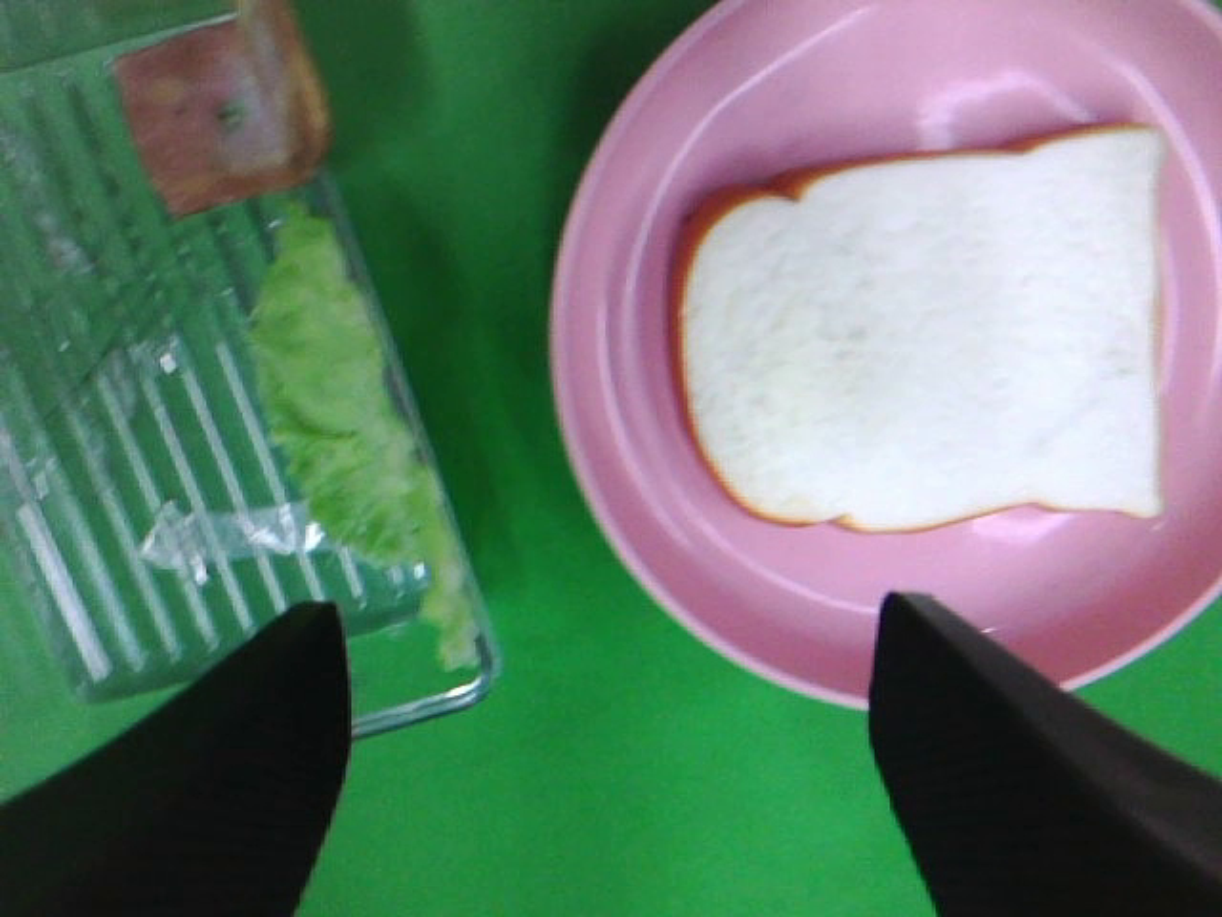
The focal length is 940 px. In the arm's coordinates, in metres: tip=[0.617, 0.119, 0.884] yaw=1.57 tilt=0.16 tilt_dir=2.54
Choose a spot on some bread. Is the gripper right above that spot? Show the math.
Bread: pixel (919, 339)
Where the gripper would land: (555, 431)
Gap right in the picture ≈ 0.095 m
Gap up in the picture ≈ 0.024 m
Picture right, in the arm's axes = (cos(yaw), sin(yaw)) = (cos(1.57), sin(1.57)) = (0.001, 1.000)
Picture up, in the arm's axes = (-sin(yaw), cos(yaw)) = (-1.000, 0.001)
Move = gap right × picture right + gap up × picture up = 0.095 × (0.001, 1.000) + 0.024 × (-1.000, 0.001) = (-0.024, 0.095) m
New position = tip + move = (0.617, 0.119) + (-0.024, 0.095) = (0.593, 0.214) m
Distance to move = √((-0.024)² + 0.095²) = 0.098 m
Lined up (within 0.02 m)? 0.098 ≥ 0.02, so no
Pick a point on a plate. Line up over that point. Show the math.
Plate: pixel (770, 86)
Where the gripper would land: (555, 431)
Gap right in the picture ≈ 0.057 m
Gap up in the picture ≈ 0.087 m
Picture right, in the arm's axes = (cos(yaw), sin(yaw)) = (cos(1.57), sin(1.57)) = (0.001, 1.000)
Picture up, in the arm's axes = (-sin(yaw), cos(yaw)) = (-1.000, 0.001)
Move = gap right × picture right + gap up × picture up = 0.057 × (0.001, 1.000) + 0.087 × (-1.000, 0.001) = (-0.087, 0.057) m
New position = tip + move = (0.617, 0.119) + (-0.087, 0.057) = (0.530, 0.176) m
Distance to move = √((-0.087)² + 0.057²) = 0.104 m
Lined up before moving (within 0.02 m)? 0.104 ≥ 0.02, so no
